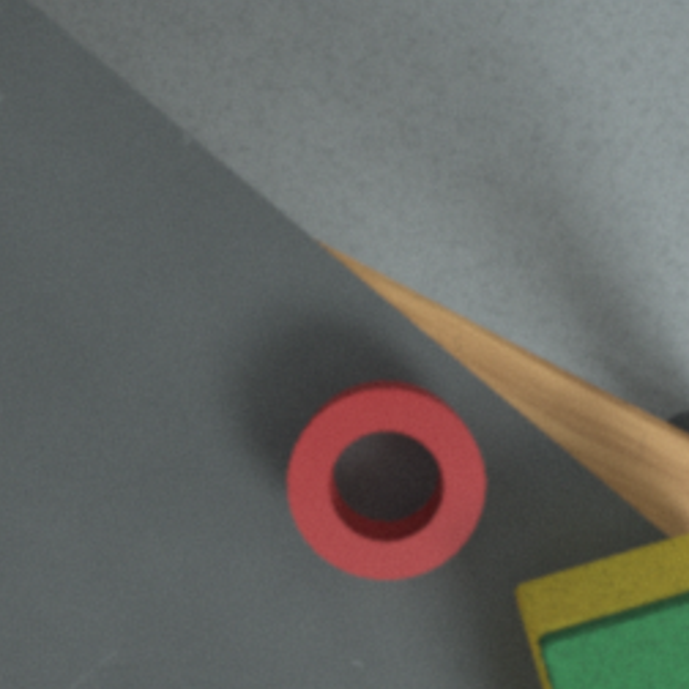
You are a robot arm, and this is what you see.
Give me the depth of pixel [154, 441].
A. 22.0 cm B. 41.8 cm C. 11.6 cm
A
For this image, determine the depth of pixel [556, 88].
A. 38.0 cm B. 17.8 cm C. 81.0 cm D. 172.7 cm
C
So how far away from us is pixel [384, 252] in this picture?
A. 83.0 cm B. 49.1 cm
A
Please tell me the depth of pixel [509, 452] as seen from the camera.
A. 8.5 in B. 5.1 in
A
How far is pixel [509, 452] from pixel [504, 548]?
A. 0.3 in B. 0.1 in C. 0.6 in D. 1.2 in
D
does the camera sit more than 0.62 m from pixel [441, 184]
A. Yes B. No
A
